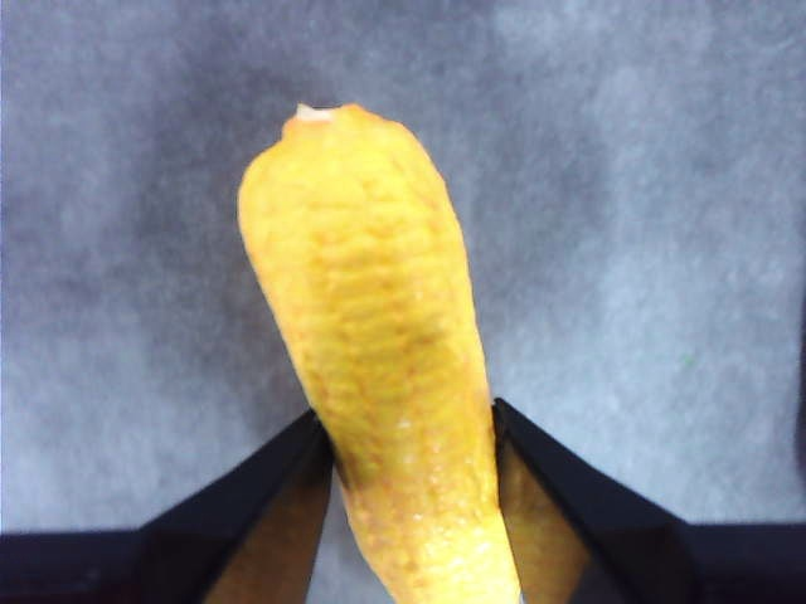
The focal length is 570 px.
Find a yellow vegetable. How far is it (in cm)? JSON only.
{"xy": [350, 232], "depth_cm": 10.8}
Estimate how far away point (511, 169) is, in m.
0.148
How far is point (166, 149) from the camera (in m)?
0.137
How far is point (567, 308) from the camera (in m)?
0.158
